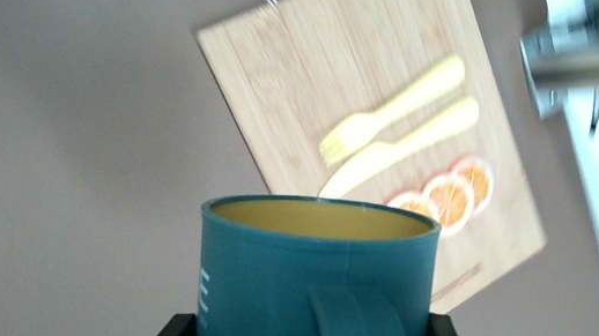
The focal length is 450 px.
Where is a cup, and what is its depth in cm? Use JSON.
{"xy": [316, 286], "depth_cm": 11.2}
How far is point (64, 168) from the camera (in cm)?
32.5
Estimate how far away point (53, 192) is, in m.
0.325
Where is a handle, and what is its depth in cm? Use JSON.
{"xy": [444, 76], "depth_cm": 40.1}
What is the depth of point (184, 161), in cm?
35.4
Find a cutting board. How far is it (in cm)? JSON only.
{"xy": [318, 57], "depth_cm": 36.4}
